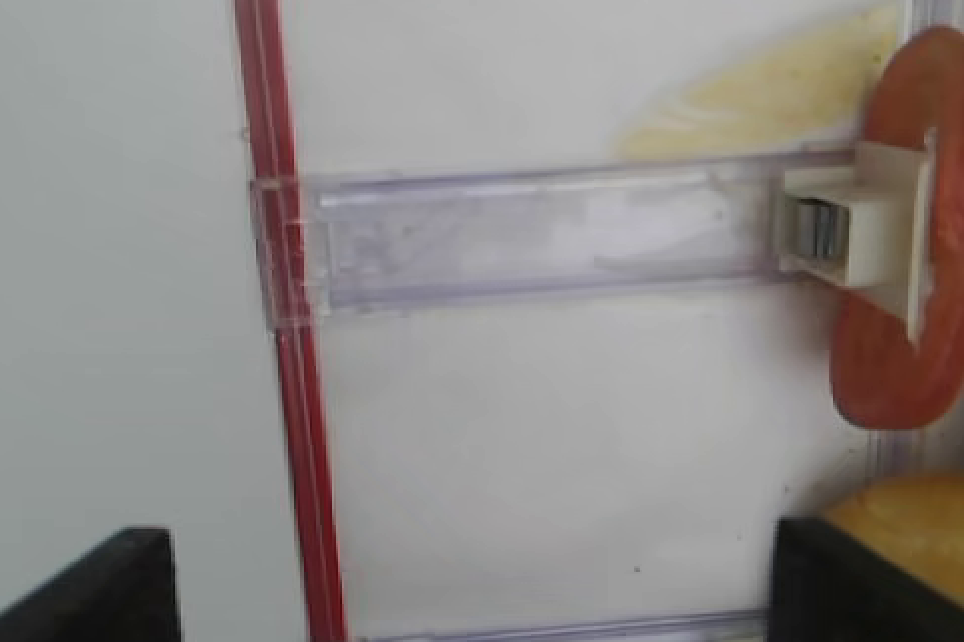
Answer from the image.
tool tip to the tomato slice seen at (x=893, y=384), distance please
14.3 cm

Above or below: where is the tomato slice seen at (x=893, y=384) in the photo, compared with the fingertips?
above

